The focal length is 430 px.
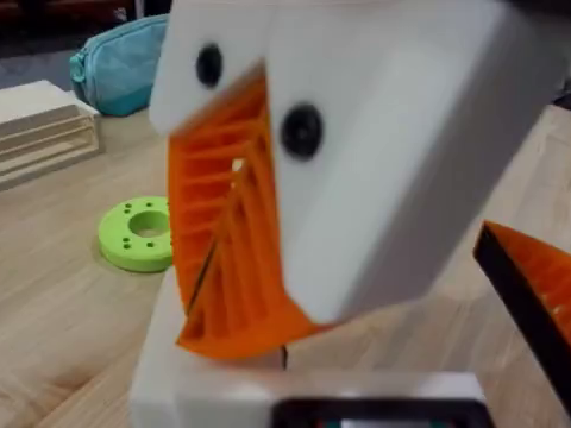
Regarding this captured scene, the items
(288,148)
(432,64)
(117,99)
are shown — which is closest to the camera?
(432,64)

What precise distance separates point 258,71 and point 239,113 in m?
0.019

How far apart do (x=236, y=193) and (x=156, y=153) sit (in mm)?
434

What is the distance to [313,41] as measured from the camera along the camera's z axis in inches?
3.28

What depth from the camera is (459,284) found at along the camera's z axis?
413 mm

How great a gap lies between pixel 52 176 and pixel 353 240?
1.526ft

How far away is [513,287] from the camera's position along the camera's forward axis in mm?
153

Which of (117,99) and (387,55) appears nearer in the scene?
(387,55)

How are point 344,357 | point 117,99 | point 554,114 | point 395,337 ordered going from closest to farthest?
point 344,357 < point 395,337 < point 117,99 < point 554,114

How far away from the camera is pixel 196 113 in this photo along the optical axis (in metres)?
0.128

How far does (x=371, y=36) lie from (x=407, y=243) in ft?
0.122

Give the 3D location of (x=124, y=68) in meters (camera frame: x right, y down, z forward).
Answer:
(-0.214, -0.193, 0.574)

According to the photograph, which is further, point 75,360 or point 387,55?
point 75,360

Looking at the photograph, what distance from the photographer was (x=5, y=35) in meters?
1.283

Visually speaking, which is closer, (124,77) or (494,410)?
(494,410)

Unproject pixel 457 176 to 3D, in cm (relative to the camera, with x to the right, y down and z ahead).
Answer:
(3.0, -0.7, 7.6)

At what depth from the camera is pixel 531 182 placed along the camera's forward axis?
593 millimetres

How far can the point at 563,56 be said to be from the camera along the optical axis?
7.5 cm

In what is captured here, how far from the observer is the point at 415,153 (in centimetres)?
7.0

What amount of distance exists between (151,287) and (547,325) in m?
0.292

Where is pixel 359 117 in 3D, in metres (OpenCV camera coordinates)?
(0.013, -0.017, 0.076)

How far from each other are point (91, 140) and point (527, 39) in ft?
1.669

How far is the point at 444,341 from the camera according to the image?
356 millimetres
